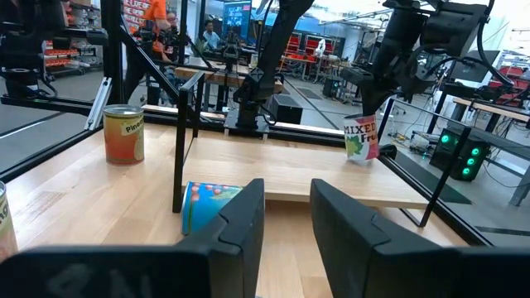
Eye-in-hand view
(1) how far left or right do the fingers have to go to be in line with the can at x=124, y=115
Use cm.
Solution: Left: 25 centimetres.
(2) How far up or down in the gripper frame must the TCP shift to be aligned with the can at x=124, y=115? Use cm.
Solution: Down: 5 centimetres.
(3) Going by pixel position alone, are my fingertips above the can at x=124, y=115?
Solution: No.
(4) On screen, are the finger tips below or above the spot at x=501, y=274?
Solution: Above.
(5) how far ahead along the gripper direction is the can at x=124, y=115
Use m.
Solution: 0.35 metres.
